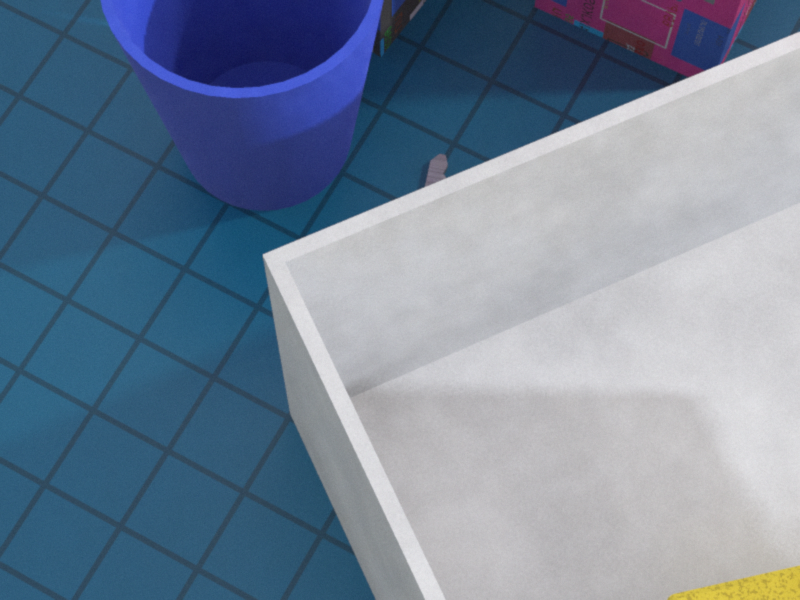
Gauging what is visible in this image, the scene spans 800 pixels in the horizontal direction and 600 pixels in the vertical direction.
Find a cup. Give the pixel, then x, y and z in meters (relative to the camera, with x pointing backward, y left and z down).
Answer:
(253, 125), at (-0.471, 0.041, -0.049)

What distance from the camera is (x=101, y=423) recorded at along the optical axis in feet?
1.694

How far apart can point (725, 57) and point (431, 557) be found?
196mm

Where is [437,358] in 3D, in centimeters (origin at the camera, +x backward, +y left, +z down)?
(-52.0, -1.2, 1.8)

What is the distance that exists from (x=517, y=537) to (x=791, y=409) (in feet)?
0.307

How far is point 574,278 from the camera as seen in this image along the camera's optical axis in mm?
511

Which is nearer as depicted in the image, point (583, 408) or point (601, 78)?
point (583, 408)

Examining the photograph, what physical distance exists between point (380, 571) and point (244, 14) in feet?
0.627

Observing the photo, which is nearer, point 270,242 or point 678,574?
point 678,574

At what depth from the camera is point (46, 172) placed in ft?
1.800

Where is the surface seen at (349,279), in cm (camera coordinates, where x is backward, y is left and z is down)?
(-43.3, 1.3, -0.5)

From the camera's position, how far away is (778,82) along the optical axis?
1.456 feet

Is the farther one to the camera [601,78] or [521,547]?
[601,78]

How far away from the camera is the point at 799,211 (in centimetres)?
54.1

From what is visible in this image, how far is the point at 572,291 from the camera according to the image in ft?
1.708

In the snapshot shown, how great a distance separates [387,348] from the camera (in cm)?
49.2

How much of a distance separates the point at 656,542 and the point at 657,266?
0.292 ft

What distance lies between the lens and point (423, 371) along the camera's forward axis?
0.520 meters
